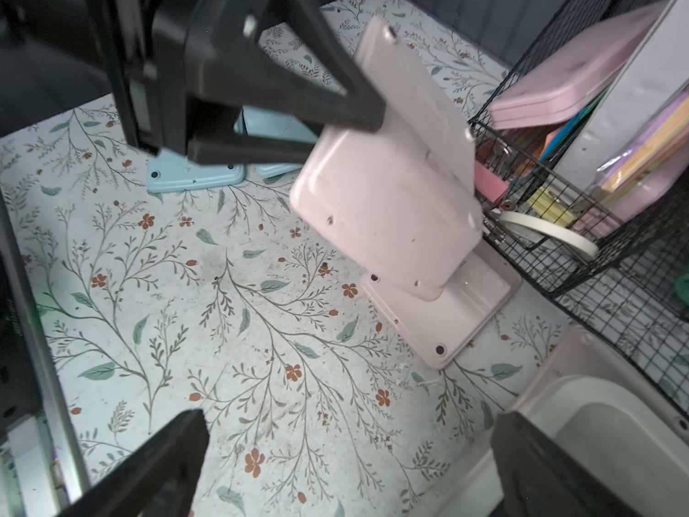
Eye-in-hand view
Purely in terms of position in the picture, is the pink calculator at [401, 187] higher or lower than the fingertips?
higher

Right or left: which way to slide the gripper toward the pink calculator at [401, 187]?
right

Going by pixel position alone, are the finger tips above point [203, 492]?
yes

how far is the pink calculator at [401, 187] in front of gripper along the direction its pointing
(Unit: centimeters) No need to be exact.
10

